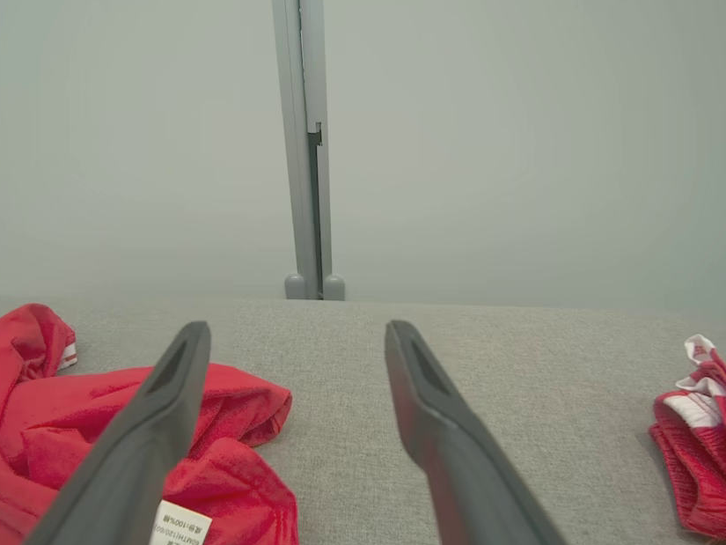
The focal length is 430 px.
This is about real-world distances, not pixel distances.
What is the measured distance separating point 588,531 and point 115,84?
0.81 metres

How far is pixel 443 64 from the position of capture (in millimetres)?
640

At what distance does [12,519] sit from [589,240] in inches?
30.72

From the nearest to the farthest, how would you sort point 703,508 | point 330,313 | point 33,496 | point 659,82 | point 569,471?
1. point 33,496
2. point 703,508
3. point 569,471
4. point 330,313
5. point 659,82

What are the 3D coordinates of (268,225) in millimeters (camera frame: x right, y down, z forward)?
(-172, -85, 766)

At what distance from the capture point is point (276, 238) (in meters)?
0.78

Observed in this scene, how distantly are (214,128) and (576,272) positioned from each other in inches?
25.07

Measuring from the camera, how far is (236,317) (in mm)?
431

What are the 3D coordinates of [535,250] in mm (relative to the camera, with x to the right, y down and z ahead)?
(270, -35, 753)

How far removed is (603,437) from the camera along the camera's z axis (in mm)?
304

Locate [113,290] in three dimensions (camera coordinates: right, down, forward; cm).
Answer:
(-52.5, 3.7, 83.9)

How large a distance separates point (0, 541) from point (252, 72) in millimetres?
652

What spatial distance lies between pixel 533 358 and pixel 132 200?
70.9 centimetres

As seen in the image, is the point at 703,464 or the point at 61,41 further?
the point at 61,41

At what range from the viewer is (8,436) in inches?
8.50

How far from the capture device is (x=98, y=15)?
0.62 m

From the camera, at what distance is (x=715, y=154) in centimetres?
67.5

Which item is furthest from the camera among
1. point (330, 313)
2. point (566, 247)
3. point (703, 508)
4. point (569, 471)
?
point (566, 247)

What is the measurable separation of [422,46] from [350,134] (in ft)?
0.50

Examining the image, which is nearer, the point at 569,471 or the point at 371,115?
the point at 569,471

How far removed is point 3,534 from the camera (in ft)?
0.58

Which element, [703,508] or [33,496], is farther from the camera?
[703,508]

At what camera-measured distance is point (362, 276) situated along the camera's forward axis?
0.79 metres
